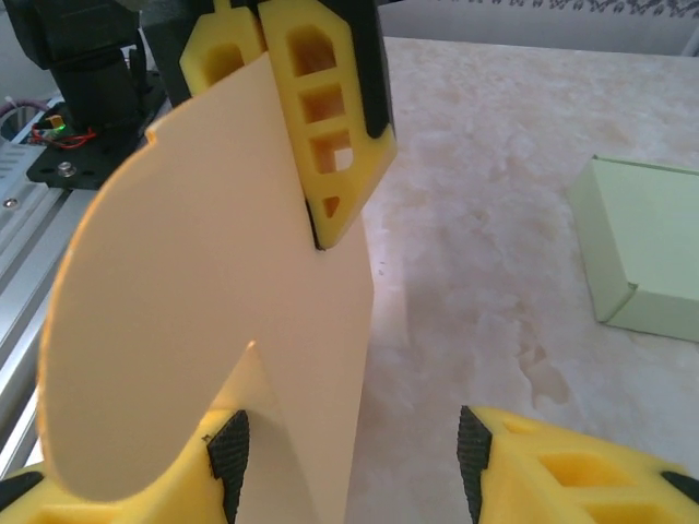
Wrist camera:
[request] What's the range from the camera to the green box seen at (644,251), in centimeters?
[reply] 29.0
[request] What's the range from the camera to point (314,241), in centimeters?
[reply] 12.3
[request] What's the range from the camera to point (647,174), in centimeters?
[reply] 34.9
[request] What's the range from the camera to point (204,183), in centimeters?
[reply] 6.5
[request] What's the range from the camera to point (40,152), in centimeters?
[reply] 38.8
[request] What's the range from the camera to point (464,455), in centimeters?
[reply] 9.0
